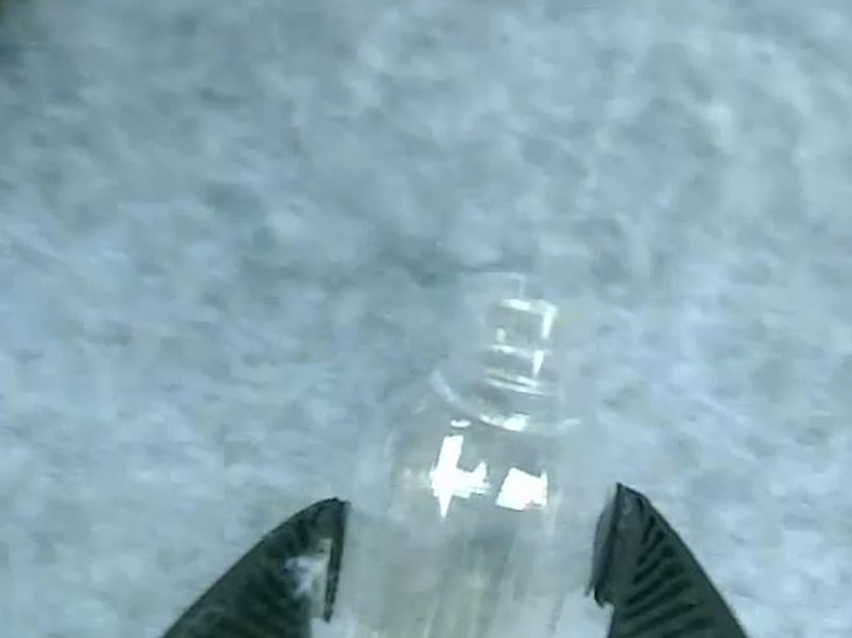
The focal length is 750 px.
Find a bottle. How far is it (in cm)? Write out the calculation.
Location: (460, 570)
Edges: (381, 510), (576, 574)
Size in the image = sqrt((576 - 381)^2 + (574 - 510)^2) = 205 px
Real size: about 3.8 cm
Distance from the camera = focal length * real size / size in the image = 750 * 3.8 / 205 = 13.9 cm
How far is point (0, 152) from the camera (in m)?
0.116
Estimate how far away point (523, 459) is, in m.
0.129
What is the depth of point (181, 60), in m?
0.111
